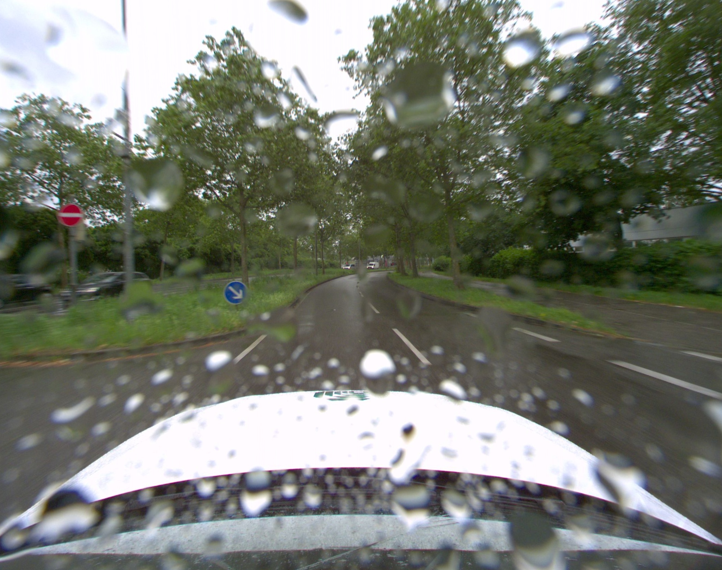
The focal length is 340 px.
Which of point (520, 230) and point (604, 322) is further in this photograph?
point (520, 230)

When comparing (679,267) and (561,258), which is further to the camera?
(561,258)

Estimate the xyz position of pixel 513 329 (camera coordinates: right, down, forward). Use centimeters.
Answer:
(356, 103, 835)

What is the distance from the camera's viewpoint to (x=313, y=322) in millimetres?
8994

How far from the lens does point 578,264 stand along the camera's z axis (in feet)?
73.6

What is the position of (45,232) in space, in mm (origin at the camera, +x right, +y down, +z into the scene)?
(-26650, -4292, 26128)

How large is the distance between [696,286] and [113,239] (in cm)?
2058

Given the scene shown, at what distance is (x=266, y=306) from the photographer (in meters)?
9.79

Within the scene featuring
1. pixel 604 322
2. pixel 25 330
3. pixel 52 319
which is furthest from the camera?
pixel 604 322

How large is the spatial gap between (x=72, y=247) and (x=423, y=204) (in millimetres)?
30100

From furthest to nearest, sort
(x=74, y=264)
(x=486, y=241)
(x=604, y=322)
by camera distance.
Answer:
(x=486, y=241) → (x=74, y=264) → (x=604, y=322)

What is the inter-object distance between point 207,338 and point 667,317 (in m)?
11.6

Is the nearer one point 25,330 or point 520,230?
point 25,330

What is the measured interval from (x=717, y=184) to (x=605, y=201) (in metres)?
7.26

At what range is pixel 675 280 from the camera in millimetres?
15582

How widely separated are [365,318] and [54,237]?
2924cm

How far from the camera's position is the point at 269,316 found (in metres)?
8.89

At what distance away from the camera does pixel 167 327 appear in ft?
22.0

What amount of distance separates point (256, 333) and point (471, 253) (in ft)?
114

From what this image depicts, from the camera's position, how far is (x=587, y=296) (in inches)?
569

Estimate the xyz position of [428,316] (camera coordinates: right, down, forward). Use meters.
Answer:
(1.96, 0.93, 10.34)

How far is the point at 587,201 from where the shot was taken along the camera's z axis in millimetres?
18852

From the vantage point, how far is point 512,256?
105 ft
